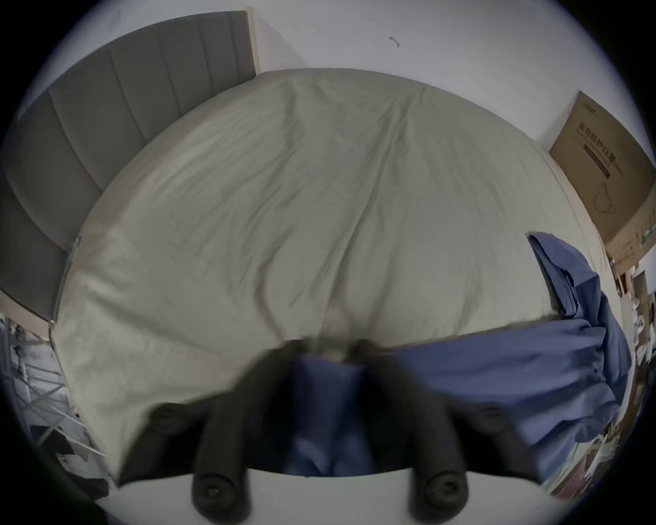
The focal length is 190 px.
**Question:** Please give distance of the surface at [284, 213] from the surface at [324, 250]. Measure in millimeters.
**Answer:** 46 mm

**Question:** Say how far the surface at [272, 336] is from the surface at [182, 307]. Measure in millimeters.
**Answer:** 72 mm

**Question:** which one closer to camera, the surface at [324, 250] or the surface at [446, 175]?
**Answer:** the surface at [324, 250]

